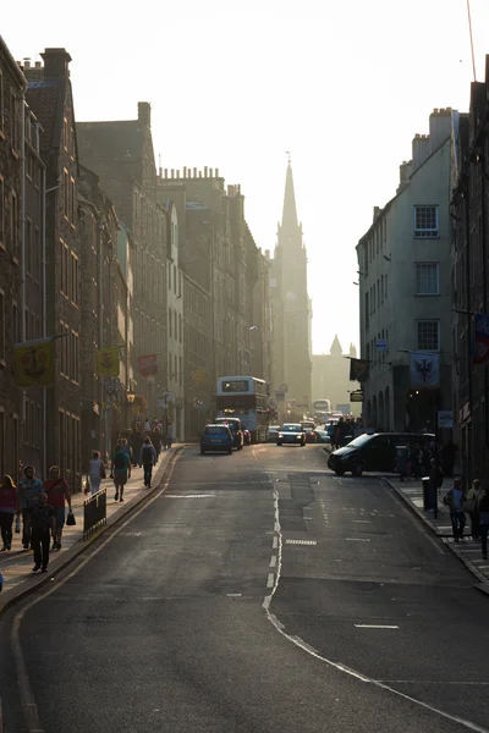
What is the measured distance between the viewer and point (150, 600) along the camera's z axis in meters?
26.3

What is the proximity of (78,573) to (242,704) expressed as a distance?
17.0 metres

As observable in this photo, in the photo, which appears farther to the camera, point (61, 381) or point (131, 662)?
point (61, 381)

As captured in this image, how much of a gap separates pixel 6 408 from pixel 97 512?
197 inches

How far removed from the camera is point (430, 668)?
17.6 meters

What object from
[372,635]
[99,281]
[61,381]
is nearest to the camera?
[372,635]

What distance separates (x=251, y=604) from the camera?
2581cm

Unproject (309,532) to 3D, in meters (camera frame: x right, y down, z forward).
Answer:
(1.75, 4.44, 40.84)

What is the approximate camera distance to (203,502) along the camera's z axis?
160 feet

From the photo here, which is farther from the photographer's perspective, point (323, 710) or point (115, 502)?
point (115, 502)

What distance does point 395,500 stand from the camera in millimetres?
52938

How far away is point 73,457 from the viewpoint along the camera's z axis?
191 ft

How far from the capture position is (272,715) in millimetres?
13688

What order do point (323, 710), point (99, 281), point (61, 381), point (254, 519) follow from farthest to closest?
point (99, 281) → point (61, 381) → point (254, 519) → point (323, 710)

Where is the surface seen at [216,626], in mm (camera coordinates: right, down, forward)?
(-402, 3797, 22297)

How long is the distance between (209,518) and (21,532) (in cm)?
558

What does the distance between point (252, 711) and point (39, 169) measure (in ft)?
133

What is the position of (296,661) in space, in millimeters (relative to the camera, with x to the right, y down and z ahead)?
(607, 3450, 17828)

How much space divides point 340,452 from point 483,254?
13.9 metres

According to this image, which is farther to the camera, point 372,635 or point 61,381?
point 61,381

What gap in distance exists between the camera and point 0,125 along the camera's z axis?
1684 inches

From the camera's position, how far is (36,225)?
51562 millimetres

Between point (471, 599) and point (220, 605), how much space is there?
5296 millimetres
